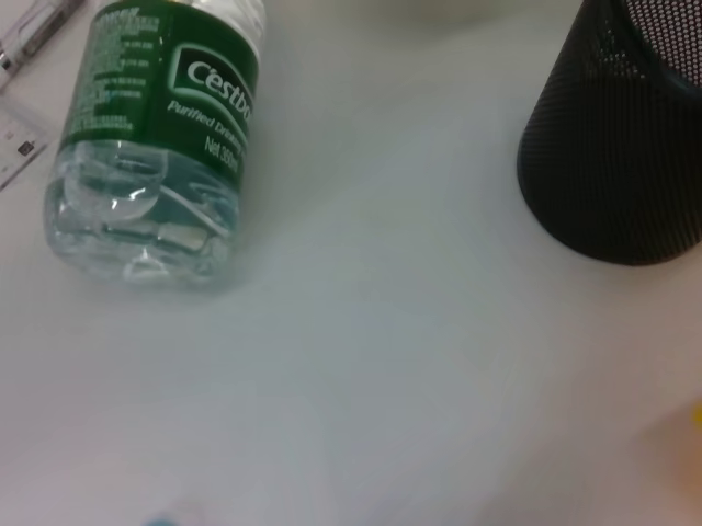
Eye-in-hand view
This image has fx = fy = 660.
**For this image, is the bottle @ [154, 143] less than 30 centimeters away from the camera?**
Yes.

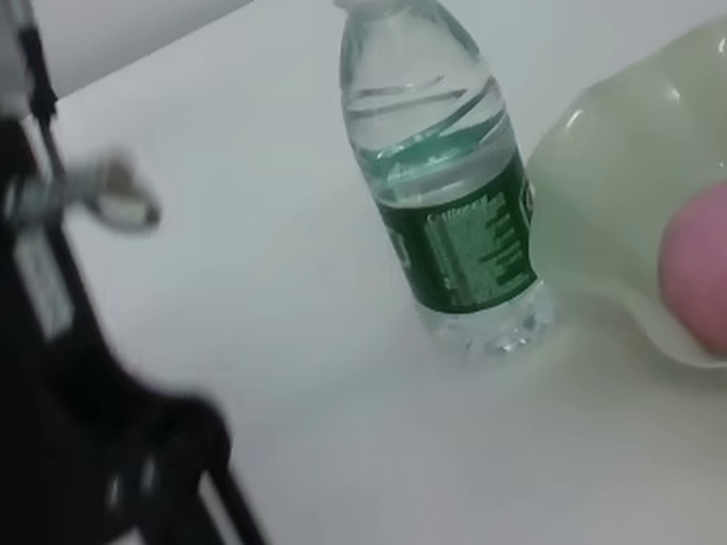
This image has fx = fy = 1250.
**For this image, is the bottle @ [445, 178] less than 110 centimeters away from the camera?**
Yes.

